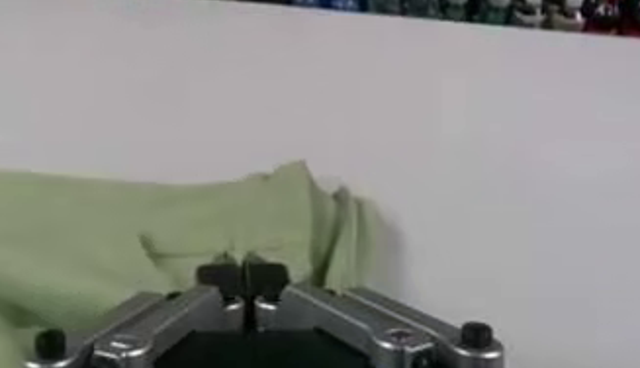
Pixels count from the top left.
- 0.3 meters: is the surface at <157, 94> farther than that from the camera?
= Yes
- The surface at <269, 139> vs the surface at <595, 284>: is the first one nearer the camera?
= No
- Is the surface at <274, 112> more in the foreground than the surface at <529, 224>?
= No
